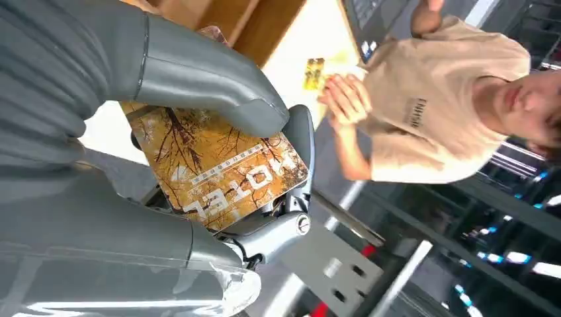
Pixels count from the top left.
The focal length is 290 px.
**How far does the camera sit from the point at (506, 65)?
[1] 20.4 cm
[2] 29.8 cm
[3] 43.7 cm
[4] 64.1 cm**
[4]

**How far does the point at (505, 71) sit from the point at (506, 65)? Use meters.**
0.013 m.

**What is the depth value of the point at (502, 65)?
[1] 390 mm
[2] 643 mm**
[2]

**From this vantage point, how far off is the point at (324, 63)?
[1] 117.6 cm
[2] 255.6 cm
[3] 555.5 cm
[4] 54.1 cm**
[4]

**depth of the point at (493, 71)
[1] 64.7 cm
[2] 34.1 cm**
[1]

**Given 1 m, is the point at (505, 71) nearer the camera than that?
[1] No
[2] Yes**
[2]

